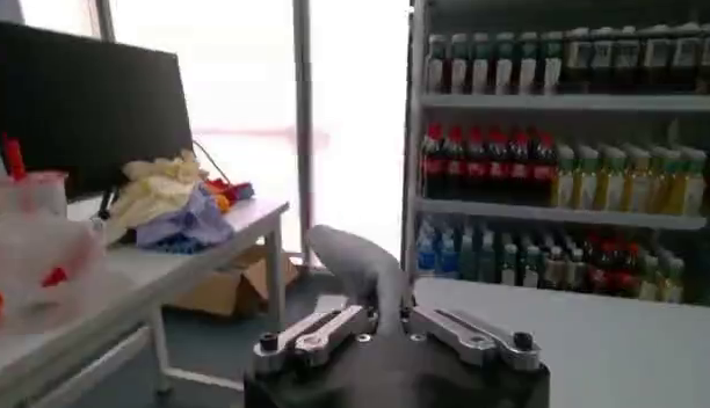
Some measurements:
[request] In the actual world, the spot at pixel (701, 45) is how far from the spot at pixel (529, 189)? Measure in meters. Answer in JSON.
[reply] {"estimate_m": 0.62}
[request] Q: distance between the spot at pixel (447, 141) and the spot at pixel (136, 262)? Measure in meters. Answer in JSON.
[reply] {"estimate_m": 1.01}
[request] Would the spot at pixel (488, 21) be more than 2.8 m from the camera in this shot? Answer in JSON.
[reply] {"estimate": false}
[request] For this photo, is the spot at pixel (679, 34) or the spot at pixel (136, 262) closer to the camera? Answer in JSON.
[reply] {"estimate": "spot at pixel (136, 262)"}
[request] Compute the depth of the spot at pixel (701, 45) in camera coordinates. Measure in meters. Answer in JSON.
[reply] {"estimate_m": 1.10}
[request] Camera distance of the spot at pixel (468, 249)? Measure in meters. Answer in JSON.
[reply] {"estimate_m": 1.34}
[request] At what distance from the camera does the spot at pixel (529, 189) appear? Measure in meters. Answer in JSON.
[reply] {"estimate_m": 1.28}
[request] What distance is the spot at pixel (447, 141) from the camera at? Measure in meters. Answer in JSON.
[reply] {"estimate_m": 1.33}
